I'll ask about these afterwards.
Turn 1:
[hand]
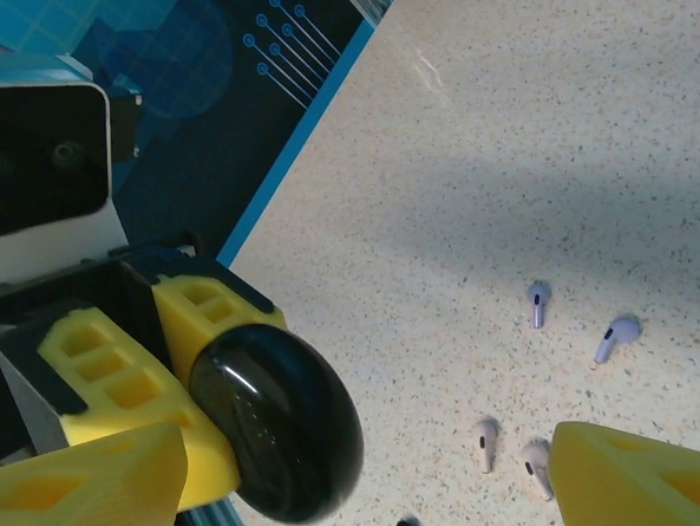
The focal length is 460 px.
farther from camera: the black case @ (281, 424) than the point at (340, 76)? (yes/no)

no

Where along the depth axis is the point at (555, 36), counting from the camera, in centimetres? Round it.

45

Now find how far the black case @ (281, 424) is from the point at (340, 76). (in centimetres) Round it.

74

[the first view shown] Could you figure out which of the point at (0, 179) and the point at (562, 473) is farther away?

point at (0, 179)

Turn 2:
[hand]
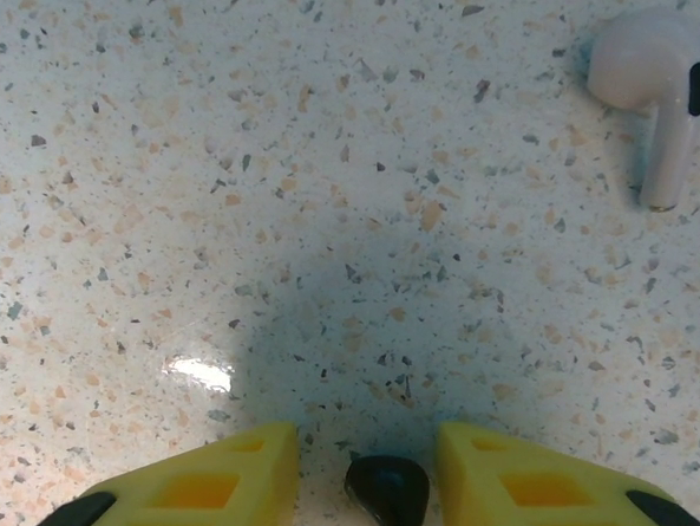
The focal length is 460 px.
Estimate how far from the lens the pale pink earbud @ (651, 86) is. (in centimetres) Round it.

7

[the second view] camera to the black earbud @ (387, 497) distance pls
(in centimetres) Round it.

8

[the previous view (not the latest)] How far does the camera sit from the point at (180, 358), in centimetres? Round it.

14

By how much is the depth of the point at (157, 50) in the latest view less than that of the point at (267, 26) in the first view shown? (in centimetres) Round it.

63

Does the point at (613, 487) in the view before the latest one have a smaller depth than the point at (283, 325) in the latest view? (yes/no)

yes

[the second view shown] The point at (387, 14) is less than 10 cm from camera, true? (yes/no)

yes

